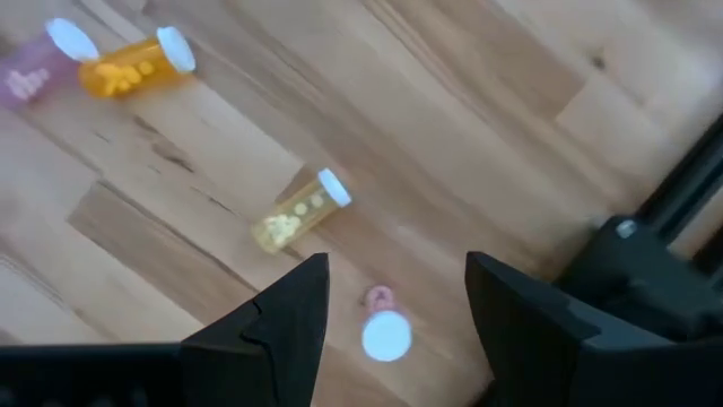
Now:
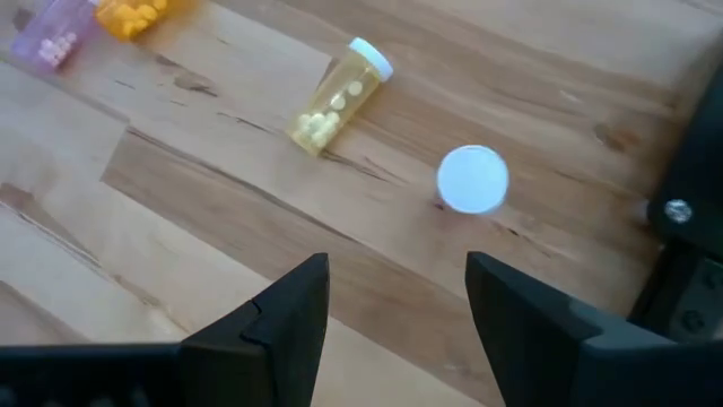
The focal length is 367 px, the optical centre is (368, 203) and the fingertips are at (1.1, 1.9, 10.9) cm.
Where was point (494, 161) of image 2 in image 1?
[402, 324]
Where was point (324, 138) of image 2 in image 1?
[286, 241]
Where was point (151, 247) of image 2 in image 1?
[114, 290]
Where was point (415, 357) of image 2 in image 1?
out of view
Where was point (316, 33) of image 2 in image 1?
[291, 137]
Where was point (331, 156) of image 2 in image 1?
[290, 251]
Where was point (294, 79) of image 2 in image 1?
[266, 175]
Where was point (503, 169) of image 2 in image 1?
[407, 330]
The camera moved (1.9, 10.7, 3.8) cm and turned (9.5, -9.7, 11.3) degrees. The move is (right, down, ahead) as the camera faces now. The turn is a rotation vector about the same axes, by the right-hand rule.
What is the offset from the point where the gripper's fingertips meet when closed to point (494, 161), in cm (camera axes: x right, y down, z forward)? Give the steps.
In image 1: (402, 324)
Lens distortion: small
Corrected for the turn = (402, 324) rotated by (-9.5, 9.7, -11.3) degrees = (503, 385)
Shift in y = 385 - 161 = 224 px
Pixels from centre = 385 - 203 = 182 px
Depth = (focal length × move down - pixels from centre × move ahead) / shift = (367 × 10.7 - 182 × 3.8) / 224 = (3926.9 - 691.6) / 224 = 3235.3 / 224 = 14.4 cm
Right of the camera = (x - centre x) × depth / focal length = (494 - 368) × 14.4 / 367 = 4.9 cm
Down from the camera = (y - centre y) × depth / focal length = (161 - 203) × 14.4 / 367 = -1.6 cm
From the fingertips = (right, down, depth) - fingertips = (4.9, -1.6, 14.4) - (1.1, 1.9, 10.9) = (3.8, -3.5, 3.5) cm
Between the fingers? no
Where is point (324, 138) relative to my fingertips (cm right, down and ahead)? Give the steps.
In image 1: (286, 241)
Lens distortion: small
Corrected for the turn = (286, 241) rotated by (-9.5, 9.7, -11.3) degrees = (363, 312)
Shift in y = 312 - 138 = 174 px
Pixels from centre = 312 - 203 = 109 px
Depth = (focal length × move down - pixels from centre × move ahead) / shift = (367 × 10.7 - 109 × 3.8) / 174 = (3926.9 - 414.2) / 174 = 3512.7 / 174 = 20.2 cm
Right of the camera = (x - centre x) × depth / focal length = (324 - 368) × 20.2 / 367 = -2.4 cm
Down from the camera = (y - centre y) × depth / focal length = (138 - 203) × 20.2 / 367 = -3.6 cm
From the fingertips = (right, down, depth) - fingertips = (-2.4, -3.6, 20.2) - (1.1, 1.9, 10.9) = (-3.5, -5.5, 9.3) cm
Between the fingers? no
